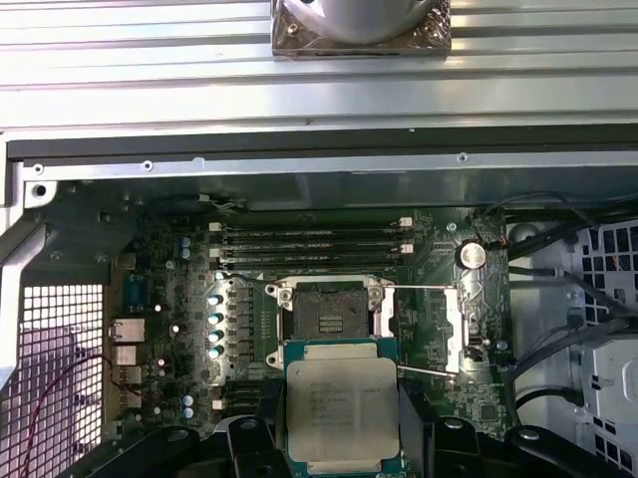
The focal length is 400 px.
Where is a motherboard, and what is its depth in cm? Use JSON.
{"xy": [226, 289], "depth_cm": 31.5}
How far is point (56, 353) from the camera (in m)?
0.230
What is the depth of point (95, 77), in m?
0.349
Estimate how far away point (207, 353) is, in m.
0.311
